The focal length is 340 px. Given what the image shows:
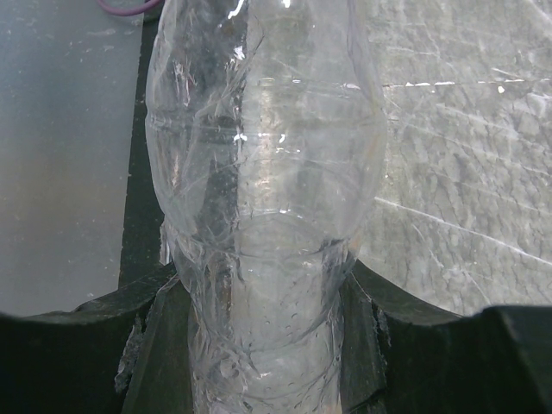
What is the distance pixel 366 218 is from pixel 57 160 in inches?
13.44

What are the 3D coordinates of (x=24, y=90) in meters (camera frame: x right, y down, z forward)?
(-0.306, -0.136, 0.398)

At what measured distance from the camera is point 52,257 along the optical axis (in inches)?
14.01

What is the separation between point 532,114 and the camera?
0.311 m

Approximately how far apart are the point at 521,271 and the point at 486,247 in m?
0.033

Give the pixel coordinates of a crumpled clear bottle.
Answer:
(268,216)

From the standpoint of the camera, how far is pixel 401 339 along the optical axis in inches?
2.16

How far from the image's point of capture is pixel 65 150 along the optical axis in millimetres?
376

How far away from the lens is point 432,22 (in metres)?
0.340

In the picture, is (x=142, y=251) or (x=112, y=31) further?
(x=112, y=31)

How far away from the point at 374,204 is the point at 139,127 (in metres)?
0.260

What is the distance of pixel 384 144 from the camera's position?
325 millimetres

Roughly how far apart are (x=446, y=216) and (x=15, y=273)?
442mm

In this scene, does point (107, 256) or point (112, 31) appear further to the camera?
point (112, 31)

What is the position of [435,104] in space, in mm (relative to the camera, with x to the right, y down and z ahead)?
(149, -97, 326)

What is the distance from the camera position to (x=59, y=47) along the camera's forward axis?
401 millimetres

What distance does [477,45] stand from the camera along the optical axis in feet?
1.081

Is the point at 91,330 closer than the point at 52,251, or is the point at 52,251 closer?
the point at 91,330
